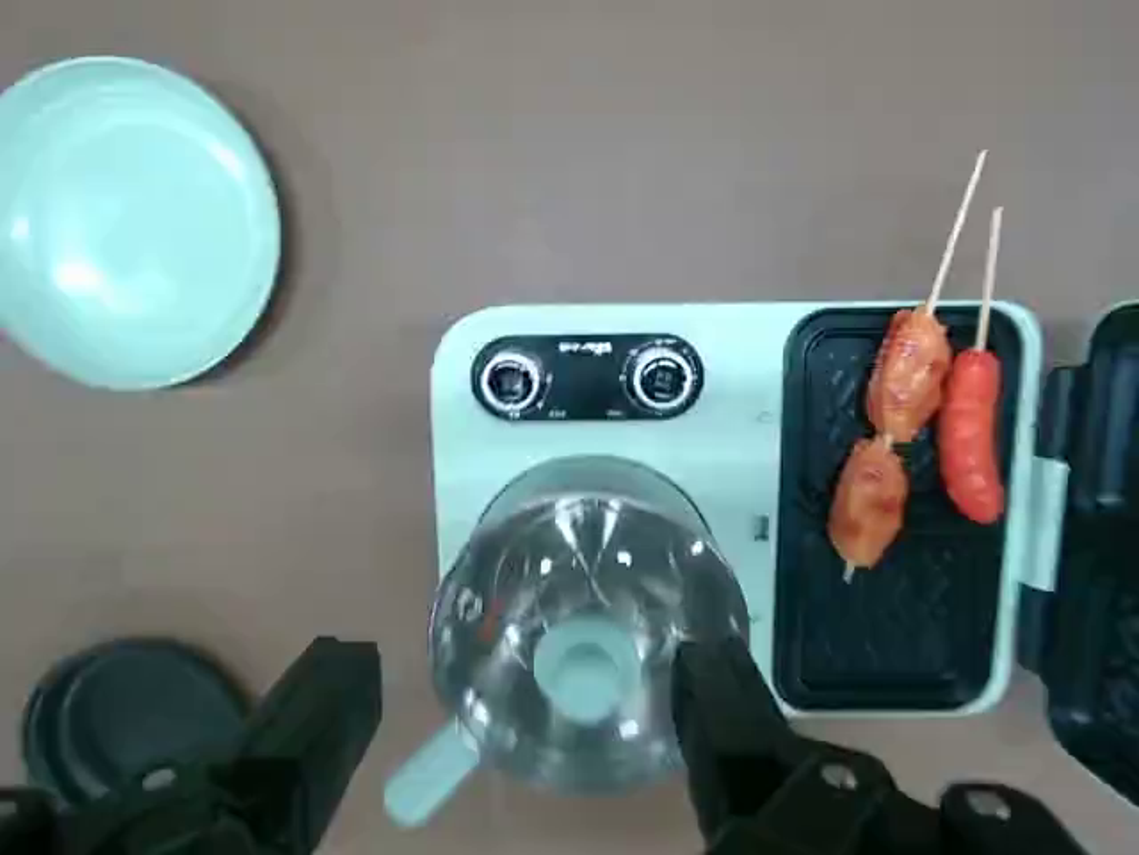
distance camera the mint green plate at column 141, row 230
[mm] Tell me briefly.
Estimated at 436 millimetres.
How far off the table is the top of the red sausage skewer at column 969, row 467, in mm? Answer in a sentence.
Its top is 68 millimetres up.
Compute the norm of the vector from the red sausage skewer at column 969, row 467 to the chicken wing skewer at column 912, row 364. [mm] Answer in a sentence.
My estimate is 68 millimetres.
